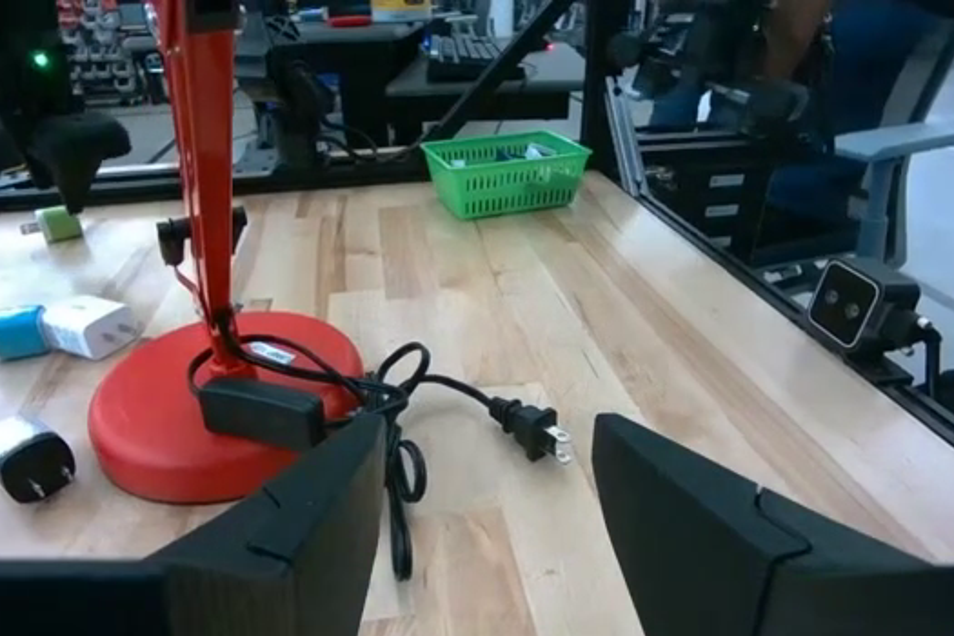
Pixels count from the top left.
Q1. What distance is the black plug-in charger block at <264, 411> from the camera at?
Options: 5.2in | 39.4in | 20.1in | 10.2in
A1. 10.2in

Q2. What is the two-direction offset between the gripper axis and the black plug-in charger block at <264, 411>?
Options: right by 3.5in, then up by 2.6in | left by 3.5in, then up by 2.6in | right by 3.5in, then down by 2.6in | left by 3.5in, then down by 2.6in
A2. left by 3.5in, then down by 2.6in

